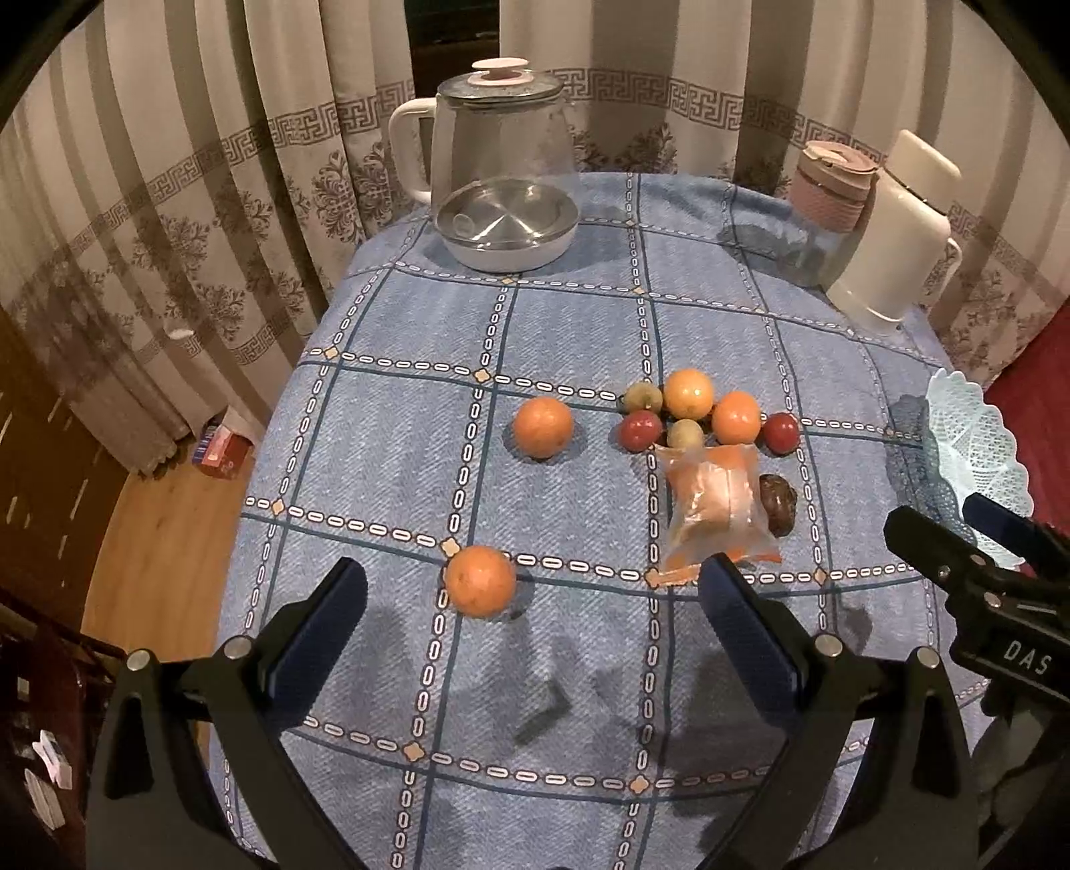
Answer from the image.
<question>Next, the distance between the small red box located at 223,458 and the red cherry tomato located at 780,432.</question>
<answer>54.6 inches</answer>
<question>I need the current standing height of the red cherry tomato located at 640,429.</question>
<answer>0.7 inches</answer>
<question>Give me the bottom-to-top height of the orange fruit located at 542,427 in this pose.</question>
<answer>1.1 inches</answer>
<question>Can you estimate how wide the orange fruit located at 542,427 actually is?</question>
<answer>1.5 inches</answer>
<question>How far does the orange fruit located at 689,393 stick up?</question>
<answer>1.1 inches</answer>
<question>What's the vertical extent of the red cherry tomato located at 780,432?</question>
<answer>0.8 inches</answer>
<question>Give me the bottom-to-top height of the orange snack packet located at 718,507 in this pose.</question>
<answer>1.6 inches</answer>
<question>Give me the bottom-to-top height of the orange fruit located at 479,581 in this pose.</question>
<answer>1.0 inches</answer>
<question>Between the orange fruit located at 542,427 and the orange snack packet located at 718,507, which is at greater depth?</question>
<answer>The orange fruit</answer>
